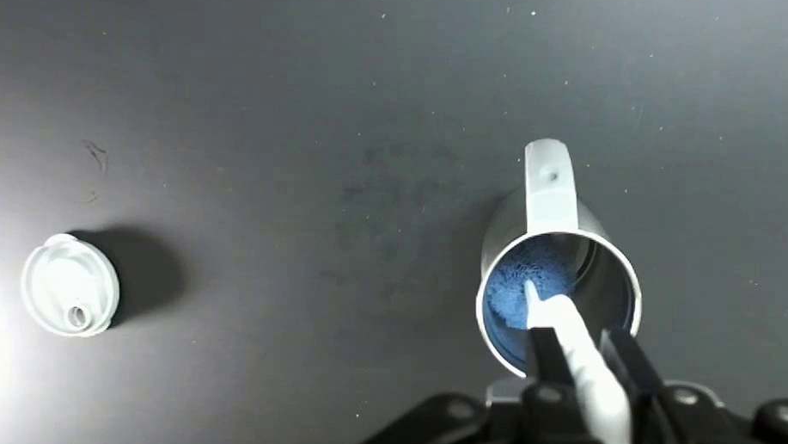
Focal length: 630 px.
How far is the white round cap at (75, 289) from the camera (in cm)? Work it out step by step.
True size ≈ 9.2 cm
Edges: (24, 267), (116, 308)
Apparent size = √((116 - 24)² + (308 - 267)²) = 101 px
Depth = focal length · true size / apparent size = 630 · 9.2 / 101 = 57.4 cm
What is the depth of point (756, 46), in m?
0.499
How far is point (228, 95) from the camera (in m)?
0.532
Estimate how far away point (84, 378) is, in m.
0.605
